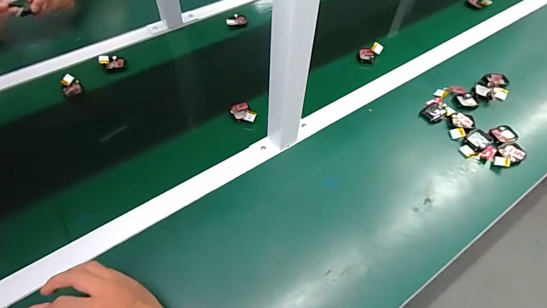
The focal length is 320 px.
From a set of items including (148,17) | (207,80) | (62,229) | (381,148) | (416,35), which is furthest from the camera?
(148,17)

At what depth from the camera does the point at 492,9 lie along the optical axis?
0.854 meters

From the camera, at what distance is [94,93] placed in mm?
670

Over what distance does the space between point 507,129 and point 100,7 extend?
3.351ft

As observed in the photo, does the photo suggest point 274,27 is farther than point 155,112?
No

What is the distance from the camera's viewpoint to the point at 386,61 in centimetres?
73.2

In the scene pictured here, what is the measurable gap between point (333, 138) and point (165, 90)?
48.2 centimetres

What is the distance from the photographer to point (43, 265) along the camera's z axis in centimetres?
43.9

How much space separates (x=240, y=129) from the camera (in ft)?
2.049

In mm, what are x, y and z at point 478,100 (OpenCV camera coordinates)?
(406, -106, 659)

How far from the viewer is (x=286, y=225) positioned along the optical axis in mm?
585

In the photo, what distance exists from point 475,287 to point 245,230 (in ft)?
3.008

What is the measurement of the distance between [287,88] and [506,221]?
3.812 feet

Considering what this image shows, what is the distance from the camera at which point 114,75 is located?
0.690 metres

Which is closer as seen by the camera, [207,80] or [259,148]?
[259,148]

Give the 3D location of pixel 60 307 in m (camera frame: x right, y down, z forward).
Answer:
(-0.224, 0.161, 0.329)

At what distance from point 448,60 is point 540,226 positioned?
3.390 ft

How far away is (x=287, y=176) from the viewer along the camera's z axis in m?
0.579

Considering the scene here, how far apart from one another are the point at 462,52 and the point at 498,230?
2.613 feet

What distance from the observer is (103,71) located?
2.247ft

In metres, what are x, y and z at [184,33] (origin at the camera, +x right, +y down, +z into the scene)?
(-0.216, -0.290, 0.796)

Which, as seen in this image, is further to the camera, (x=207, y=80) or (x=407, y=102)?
(x=207, y=80)

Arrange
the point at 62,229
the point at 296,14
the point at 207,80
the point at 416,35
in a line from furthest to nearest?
the point at 207,80 → the point at 416,35 → the point at 62,229 → the point at 296,14
